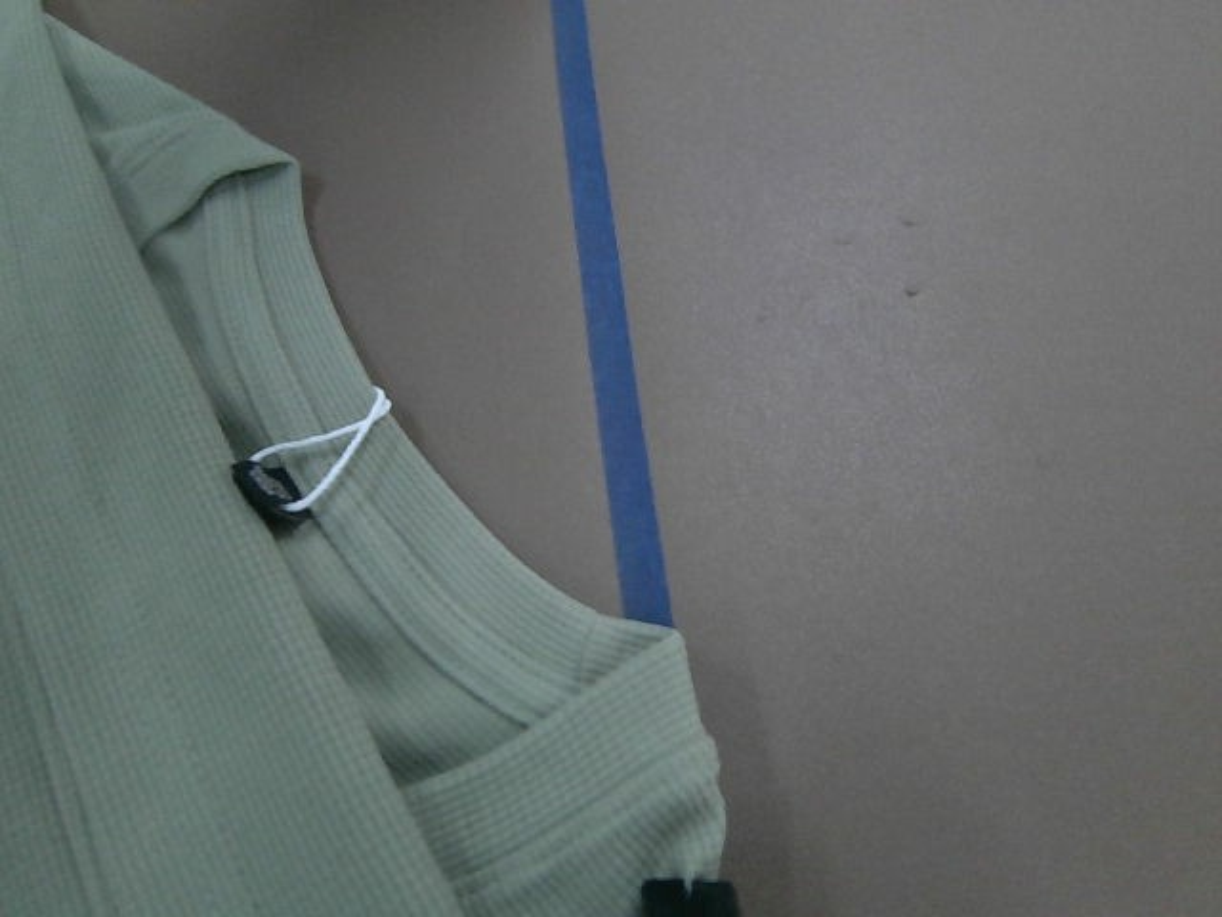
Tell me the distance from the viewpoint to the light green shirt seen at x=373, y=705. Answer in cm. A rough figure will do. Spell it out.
eighteen centimetres
